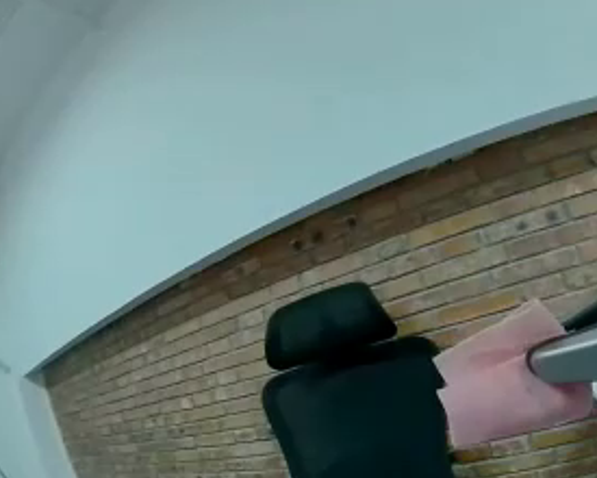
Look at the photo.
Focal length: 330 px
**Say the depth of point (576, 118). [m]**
0.74

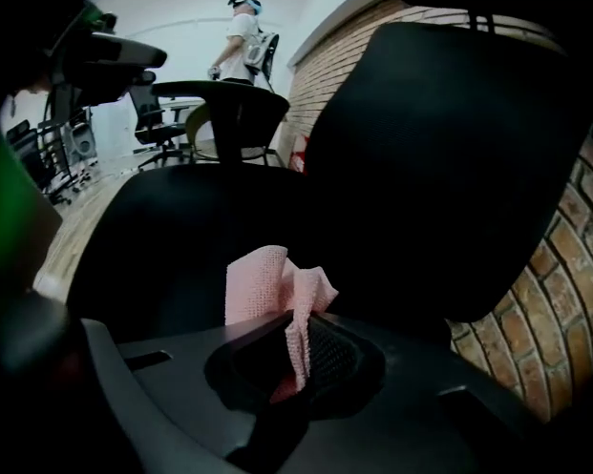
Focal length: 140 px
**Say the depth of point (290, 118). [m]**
1.40

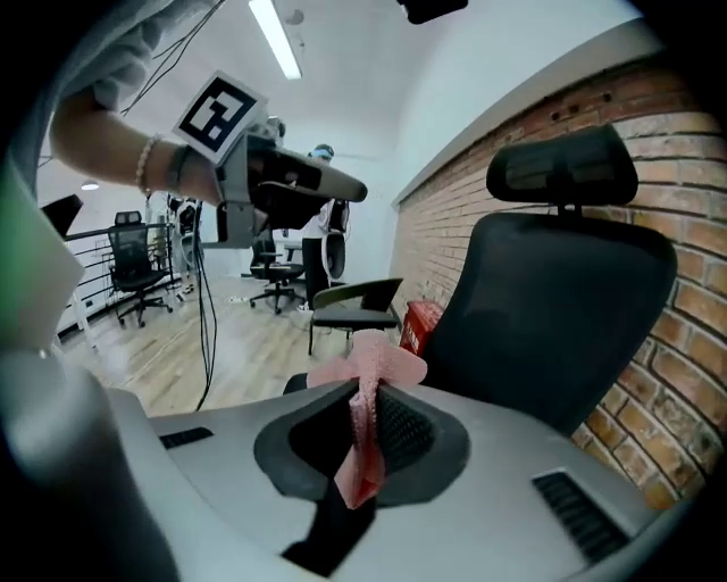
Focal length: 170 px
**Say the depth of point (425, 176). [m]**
1.20

